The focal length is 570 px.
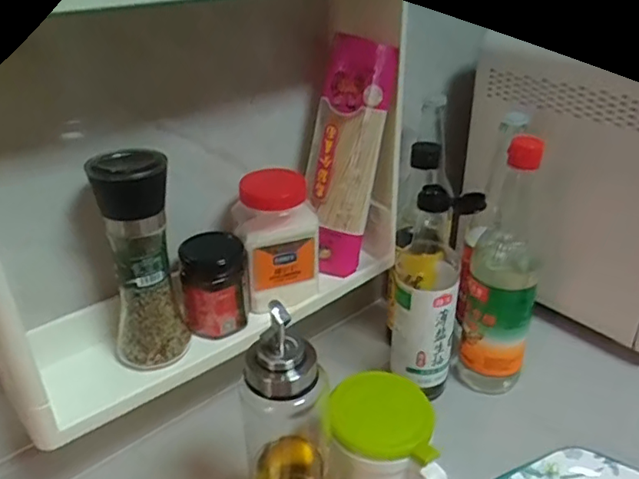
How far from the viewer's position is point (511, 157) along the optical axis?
569mm

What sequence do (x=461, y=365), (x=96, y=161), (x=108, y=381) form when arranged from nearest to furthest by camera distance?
(x=96, y=161) → (x=108, y=381) → (x=461, y=365)

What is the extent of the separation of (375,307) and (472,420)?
0.20m

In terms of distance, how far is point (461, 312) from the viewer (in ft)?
2.42

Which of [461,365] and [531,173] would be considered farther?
[461,365]

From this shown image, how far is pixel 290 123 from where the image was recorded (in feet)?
2.04

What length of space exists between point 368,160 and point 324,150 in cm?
4.9

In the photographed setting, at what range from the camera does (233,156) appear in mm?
564

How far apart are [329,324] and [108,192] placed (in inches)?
15.86

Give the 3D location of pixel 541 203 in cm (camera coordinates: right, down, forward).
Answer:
(25.2, -4.2, 65.1)

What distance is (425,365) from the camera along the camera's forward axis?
62.3cm

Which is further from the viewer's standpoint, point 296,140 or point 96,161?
point 296,140

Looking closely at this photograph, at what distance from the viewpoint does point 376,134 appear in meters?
0.57

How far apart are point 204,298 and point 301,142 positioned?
0.21 m

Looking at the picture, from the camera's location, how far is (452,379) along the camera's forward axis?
2.214 ft

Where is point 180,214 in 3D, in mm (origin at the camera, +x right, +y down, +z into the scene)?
(-134, -24, 549)

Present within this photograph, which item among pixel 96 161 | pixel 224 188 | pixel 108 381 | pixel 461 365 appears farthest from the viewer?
pixel 461 365

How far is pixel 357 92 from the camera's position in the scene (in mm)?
558

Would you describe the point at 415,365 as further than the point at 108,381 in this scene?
Yes

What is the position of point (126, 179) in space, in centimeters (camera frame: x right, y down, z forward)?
(-14.5, -4.5, 42.9)

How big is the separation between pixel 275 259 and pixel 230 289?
5.8cm

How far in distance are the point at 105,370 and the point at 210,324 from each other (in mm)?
101

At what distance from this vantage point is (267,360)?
393mm
